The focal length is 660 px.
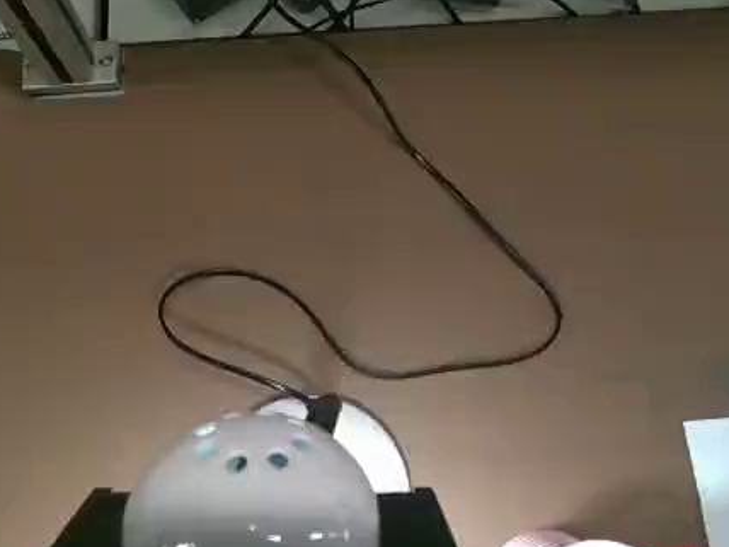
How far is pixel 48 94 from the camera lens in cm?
52.4

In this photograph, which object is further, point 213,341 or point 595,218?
point 595,218

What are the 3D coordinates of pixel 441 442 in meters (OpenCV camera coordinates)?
(0.055, 0.121, 0.472)

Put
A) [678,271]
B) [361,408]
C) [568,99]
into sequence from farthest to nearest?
[568,99]
[678,271]
[361,408]

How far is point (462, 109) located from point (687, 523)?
1.146ft

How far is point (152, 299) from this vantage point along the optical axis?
19.13 inches

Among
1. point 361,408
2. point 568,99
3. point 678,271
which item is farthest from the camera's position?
point 568,99

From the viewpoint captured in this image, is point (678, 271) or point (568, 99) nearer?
point (678, 271)

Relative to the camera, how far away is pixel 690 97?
0.57 metres

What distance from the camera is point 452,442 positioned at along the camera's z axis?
1.552 feet

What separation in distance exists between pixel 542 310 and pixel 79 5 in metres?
0.46

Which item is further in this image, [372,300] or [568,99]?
[568,99]

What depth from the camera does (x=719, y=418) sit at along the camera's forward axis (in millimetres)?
493

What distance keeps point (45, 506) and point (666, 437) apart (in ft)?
1.46

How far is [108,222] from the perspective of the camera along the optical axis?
0.50 m

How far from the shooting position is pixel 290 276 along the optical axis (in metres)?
0.50

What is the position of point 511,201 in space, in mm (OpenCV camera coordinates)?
(114, -55, 529)

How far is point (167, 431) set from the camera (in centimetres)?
45.9

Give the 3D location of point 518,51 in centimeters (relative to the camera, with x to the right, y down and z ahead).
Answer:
(12.6, -18.3, 56.7)

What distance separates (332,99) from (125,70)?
6.87 inches

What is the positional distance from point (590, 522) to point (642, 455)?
0.202 feet

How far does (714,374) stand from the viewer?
502 mm

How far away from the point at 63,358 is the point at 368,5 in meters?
0.38
